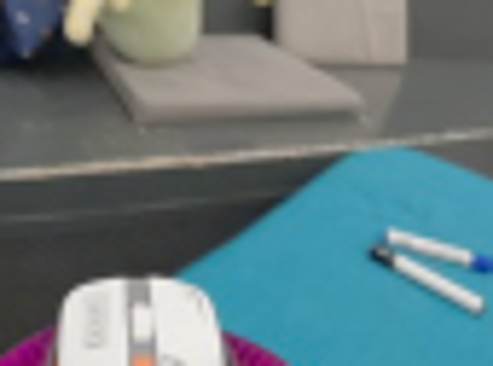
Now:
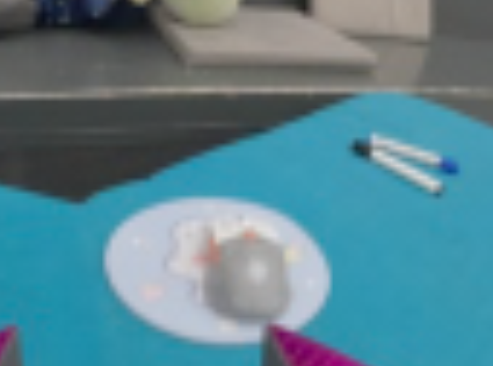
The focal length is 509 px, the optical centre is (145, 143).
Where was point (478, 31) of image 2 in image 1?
[450, 51]
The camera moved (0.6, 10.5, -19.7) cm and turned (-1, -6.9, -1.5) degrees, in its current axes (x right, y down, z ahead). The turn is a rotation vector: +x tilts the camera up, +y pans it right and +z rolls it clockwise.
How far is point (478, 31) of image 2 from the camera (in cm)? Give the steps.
In image 1: (450, 51)
Lens distortion: too large to triangulate
Depth ~ 163.1 cm
